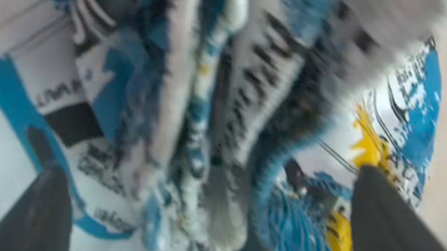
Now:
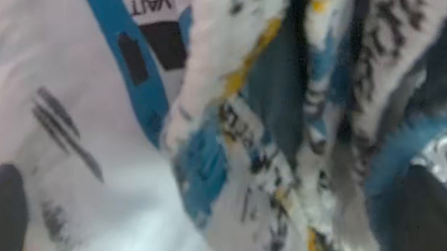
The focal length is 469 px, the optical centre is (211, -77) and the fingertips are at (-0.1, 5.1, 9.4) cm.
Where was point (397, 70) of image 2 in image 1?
[261, 115]
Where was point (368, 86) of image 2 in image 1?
[239, 128]
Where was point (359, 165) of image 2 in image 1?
[233, 185]
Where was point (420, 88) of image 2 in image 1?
[277, 121]
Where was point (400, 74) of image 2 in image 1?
[264, 117]
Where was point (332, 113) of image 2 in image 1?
[207, 146]
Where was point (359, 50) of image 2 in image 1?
[226, 100]
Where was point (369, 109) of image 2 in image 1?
[243, 144]
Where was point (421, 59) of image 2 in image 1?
[279, 106]
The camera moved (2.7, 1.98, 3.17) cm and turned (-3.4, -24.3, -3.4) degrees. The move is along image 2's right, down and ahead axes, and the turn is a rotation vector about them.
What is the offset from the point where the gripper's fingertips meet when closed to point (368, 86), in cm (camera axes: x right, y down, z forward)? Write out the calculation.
In image 1: (239, 128)
Lens distortion: small
With the camera's turn undone = (239, 128) rotated by (3.4, 24.3, 3.4) degrees = (440, 125)
Shift in x = 440 − 368 = 72 px
Pixels from centre = 440 − 211 = 229 px
Depth = (focal length × move right − pixels from centre × move ahead) ÷ shift = (469 × 2.7 − 229 × 3.17) ÷ 72 = (1266.3 − 725.93) ÷ 72 = 540.37 ÷ 72 = 7.5 cm
Right of the camera = (x − centre x) × depth ÷ focal length = (368 − 211) × 7.5 ÷ 469 = 2.5 cm
Down from the camera = (y − centre y) × depth ÷ focal length = (86 − (-77)) × 7.5 ÷ 469 = 2.6 cm
Offset = (right, down, depth) − fingertips = (2.5, 2.6, 7.5) − (-0.1, 5.1, 9.4) = (2.6, -2.5, -1.9) cm
Between the fingers? no
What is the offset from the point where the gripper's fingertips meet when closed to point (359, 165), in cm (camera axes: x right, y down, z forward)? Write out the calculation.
In image 1: (233, 185)
Lens distortion: small
With the camera's turn undone = (233, 185) rotated by (3.4, 24.3, 3.4) degrees = (428, 183)
Shift in x = 428 − 359 = 69 px
Pixels from centre = 428 − 211 = 217 px
Depth = (focal length × move right − pixels from centre × move ahead) ÷ shift = (469 × 2.7 − 217 × 3.17) ÷ 69 = (1266.3 − 687.89) ÷ 69 = 578.41 ÷ 69 = 8.4 cm
Right of the camera ≈ 2.7 cm
Down from the camera ≈ 4.1 cm
Offset = (right, down, depth) − fingertips = (2.7, 4.1, 8.4) − (-0.1, 5.1, 9.4) = (2.8, -1.0, -1.0) cm
Between the fingers? maybe
